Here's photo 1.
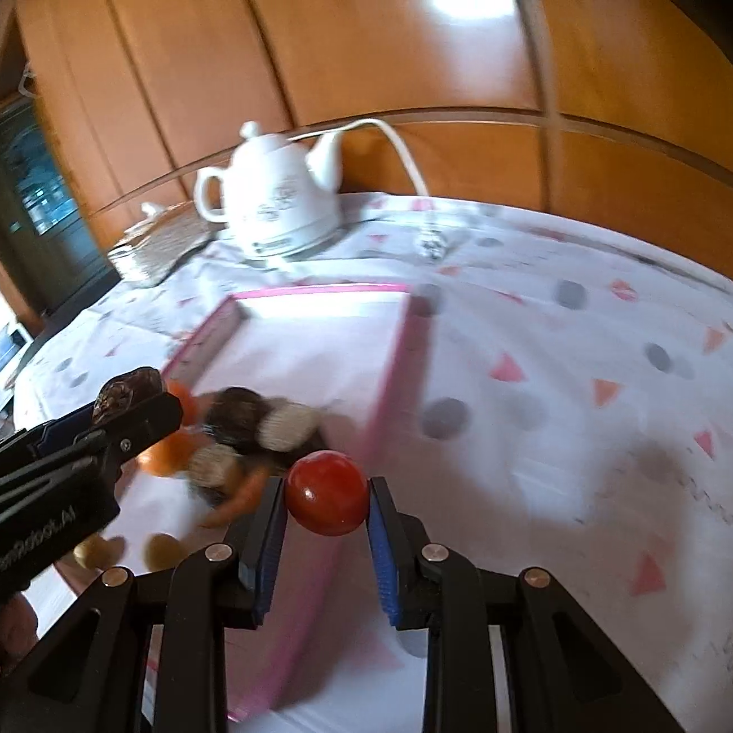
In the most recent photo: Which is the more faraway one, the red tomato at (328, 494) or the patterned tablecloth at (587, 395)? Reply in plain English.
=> Of the red tomato at (328, 494) and the patterned tablecloth at (587, 395), the more remote from the camera is the patterned tablecloth.
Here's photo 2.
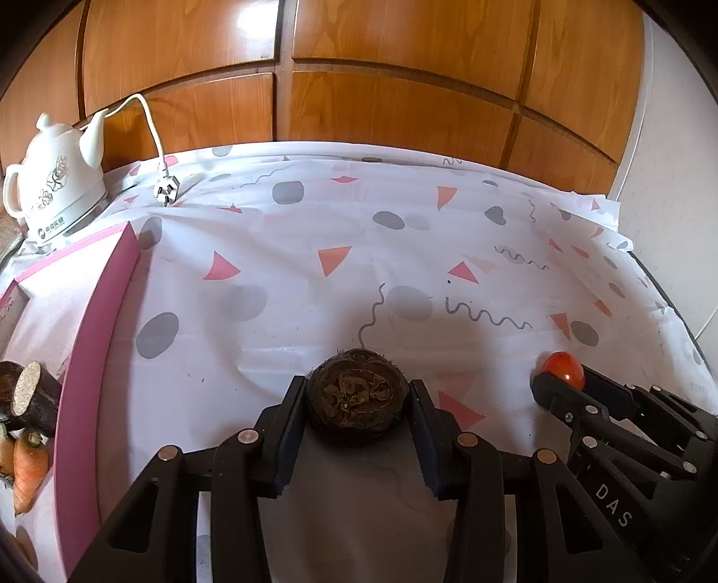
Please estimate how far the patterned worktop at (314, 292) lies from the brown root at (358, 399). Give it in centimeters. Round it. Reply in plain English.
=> The patterned worktop at (314, 292) and the brown root at (358, 399) are 8cm apart.
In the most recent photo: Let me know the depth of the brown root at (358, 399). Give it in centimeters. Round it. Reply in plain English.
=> The brown root at (358, 399) has a depth from the camera of 10cm.
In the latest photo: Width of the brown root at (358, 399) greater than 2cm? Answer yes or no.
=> yes
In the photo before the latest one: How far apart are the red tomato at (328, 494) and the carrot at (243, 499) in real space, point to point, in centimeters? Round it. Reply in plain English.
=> The distance of the red tomato at (328, 494) from the carrot at (243, 499) is about 9cm.
